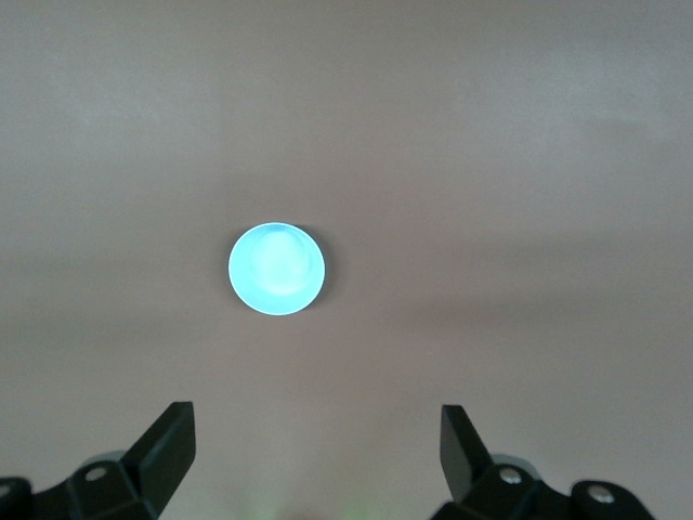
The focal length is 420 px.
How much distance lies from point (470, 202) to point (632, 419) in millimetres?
439

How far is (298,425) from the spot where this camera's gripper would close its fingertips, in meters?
0.506

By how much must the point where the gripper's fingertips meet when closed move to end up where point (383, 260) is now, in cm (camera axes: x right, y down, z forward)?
(5.8, -6.1, 40.8)

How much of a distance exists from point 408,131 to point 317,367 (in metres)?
0.350

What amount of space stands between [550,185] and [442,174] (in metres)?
0.148

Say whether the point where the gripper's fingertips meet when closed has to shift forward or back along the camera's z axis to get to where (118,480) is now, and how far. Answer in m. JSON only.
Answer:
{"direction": "back", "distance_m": 0.058}

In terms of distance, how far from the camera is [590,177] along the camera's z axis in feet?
1.821

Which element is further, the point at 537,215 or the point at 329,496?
the point at 329,496

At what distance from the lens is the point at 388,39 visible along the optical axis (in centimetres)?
50.6

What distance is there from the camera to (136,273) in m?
0.564

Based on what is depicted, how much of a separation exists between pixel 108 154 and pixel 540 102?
0.553 m

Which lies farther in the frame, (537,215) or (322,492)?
(322,492)

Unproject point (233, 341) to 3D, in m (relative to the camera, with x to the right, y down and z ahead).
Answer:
(-0.164, 0.113, 0.593)

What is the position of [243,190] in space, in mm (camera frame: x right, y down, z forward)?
(-138, -93, 543)

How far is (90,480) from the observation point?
0.102 m

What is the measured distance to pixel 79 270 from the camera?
22.05 inches

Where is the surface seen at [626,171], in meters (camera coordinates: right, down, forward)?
(0.370, -0.120, 0.555)

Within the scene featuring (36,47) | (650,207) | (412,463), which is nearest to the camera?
(36,47)

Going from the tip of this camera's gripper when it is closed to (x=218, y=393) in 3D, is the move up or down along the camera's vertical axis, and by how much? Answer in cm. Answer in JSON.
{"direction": "down", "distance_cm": 13.4}

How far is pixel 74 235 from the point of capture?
21.62 inches

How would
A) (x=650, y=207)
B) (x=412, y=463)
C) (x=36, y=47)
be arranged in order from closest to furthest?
(x=36, y=47)
(x=650, y=207)
(x=412, y=463)

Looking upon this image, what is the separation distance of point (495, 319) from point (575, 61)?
350mm

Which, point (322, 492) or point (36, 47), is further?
point (322, 492)

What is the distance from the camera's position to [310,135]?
0.530 meters

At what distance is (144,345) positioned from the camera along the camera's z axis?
0.589 meters

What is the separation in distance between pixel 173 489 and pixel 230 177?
454 millimetres

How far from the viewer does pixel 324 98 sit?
52.0 centimetres
